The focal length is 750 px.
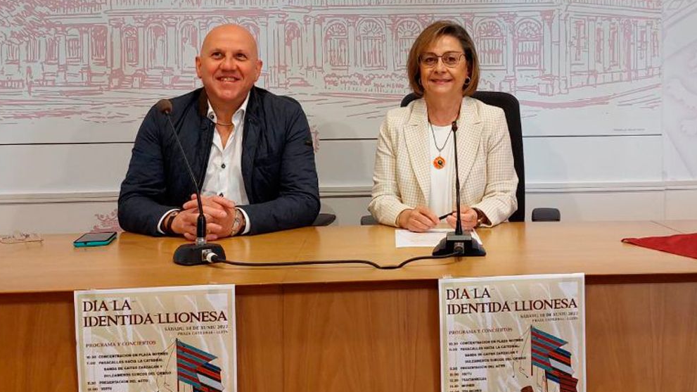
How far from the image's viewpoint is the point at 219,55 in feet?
7.83

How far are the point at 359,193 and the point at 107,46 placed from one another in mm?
1228

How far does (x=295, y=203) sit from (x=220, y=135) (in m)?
0.39

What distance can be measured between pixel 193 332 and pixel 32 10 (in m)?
2.18

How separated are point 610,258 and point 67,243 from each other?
1366 mm

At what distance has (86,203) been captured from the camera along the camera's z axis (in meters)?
3.17

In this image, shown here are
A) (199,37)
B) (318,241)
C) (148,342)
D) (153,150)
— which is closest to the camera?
(148,342)

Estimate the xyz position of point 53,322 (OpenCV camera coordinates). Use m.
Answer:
(-0.57, 0.24, 1.41)

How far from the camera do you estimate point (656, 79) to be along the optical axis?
10.8 feet

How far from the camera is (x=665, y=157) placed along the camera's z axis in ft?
11.0

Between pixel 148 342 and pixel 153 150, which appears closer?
pixel 148 342

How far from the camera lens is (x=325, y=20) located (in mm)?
3158

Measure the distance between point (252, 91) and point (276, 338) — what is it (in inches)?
49.4

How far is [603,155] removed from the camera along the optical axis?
3297mm

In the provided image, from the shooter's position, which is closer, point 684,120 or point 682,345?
point 682,345

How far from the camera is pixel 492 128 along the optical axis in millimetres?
2487

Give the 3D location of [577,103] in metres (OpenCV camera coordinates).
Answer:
(0.99, -0.40, 3.27)

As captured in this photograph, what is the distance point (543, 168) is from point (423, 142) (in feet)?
3.30

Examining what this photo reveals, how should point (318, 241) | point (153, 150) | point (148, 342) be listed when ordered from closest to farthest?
point (148, 342) → point (318, 241) → point (153, 150)

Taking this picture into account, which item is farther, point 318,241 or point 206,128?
point 206,128

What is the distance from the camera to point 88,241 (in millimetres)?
1928

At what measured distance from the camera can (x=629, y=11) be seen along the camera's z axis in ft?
10.6

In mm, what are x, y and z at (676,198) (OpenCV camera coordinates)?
(1452, 13, 3372)
